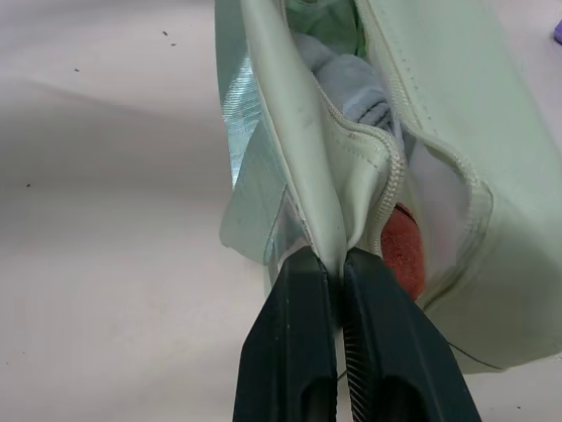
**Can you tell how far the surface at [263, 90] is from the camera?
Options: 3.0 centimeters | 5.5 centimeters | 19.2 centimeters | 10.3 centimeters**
10.3 centimeters

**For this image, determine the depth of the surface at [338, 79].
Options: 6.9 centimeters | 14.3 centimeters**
14.3 centimeters

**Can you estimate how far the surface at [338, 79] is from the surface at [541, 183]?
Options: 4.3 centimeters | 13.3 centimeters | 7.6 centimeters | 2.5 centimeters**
7.6 centimeters

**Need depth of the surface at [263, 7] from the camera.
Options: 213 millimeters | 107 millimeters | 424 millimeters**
107 millimeters

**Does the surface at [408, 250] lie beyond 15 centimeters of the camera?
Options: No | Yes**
No

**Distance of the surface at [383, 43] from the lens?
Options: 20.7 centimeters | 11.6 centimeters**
11.6 centimeters

